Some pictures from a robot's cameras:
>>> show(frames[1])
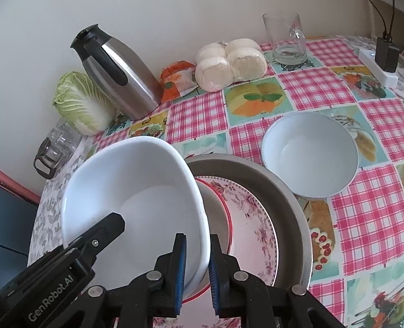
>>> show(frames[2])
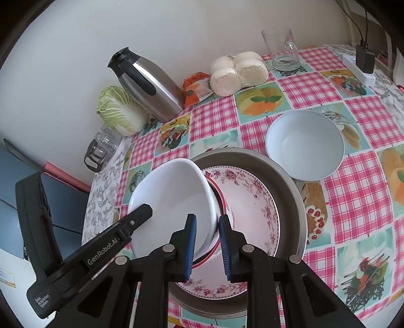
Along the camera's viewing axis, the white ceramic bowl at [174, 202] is 18.0cm out.
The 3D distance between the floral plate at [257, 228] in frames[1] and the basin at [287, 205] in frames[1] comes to 3.8cm.
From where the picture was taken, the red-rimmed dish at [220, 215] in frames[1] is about 16.2cm away.
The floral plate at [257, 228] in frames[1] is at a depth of 17.1cm.
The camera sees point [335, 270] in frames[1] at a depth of 14.7cm.
